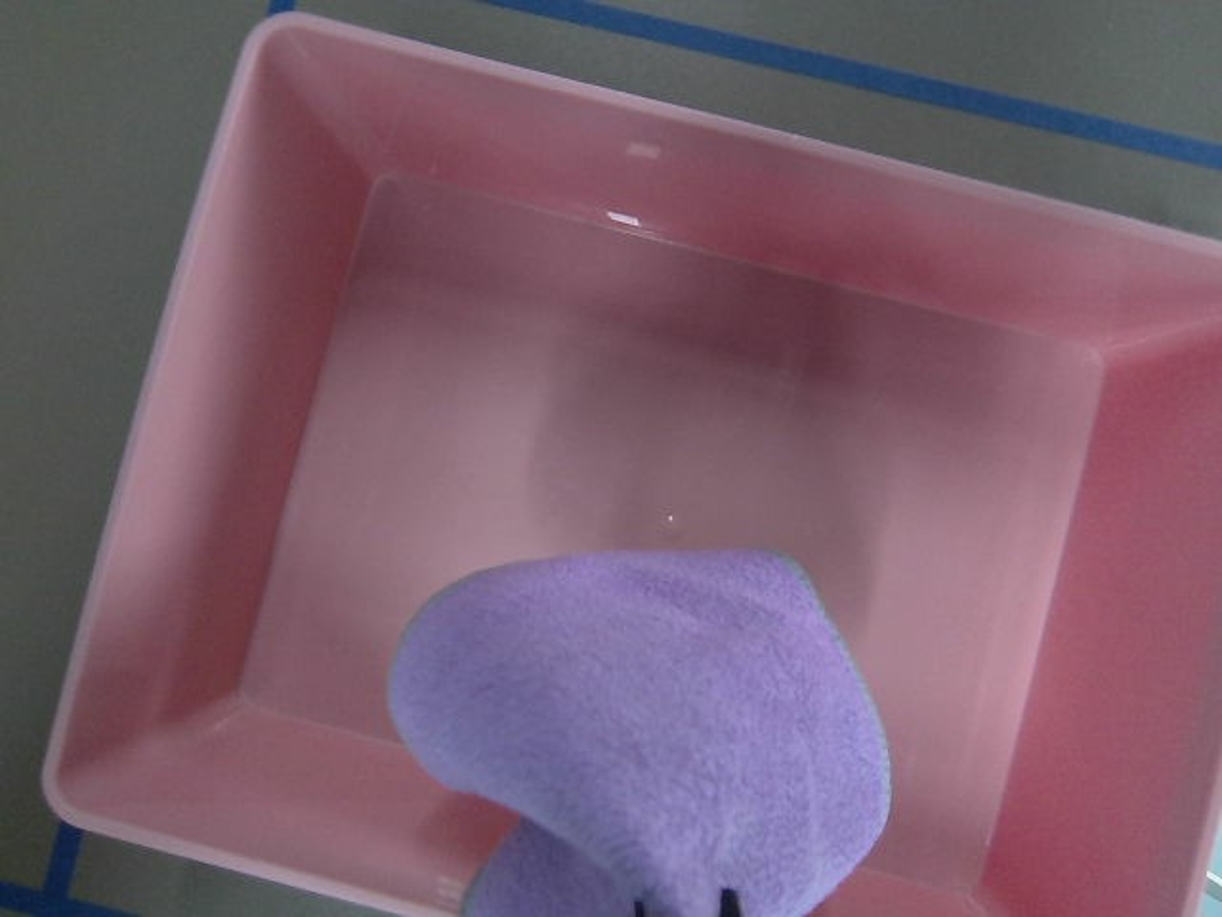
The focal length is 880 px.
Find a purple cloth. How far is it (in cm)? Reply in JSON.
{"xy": [673, 715], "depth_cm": 19.8}
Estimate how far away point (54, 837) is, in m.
0.352
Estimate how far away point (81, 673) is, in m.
0.256
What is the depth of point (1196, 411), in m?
0.298
